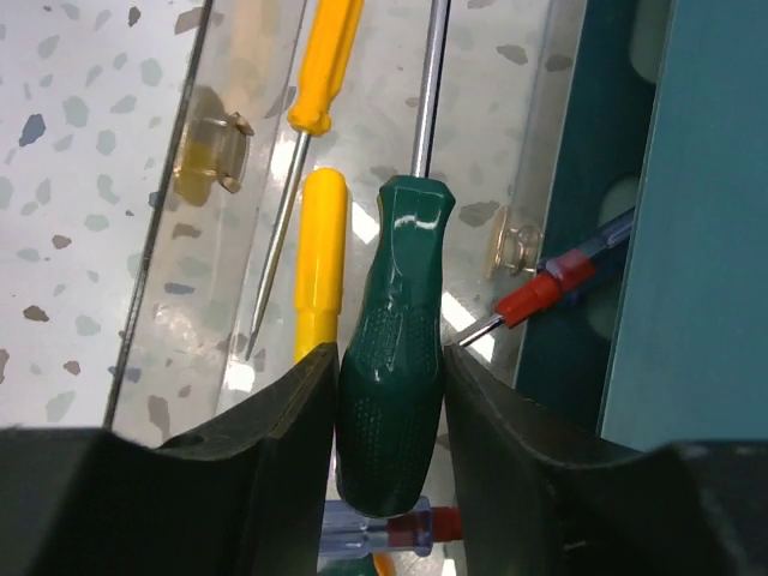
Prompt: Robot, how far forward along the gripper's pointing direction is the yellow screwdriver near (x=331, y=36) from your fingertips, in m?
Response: Approx. 0.108 metres.

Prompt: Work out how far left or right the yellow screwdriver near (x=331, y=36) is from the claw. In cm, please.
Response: Something like 2.2 centimetres left.

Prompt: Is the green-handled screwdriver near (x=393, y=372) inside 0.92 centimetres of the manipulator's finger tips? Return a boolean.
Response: false

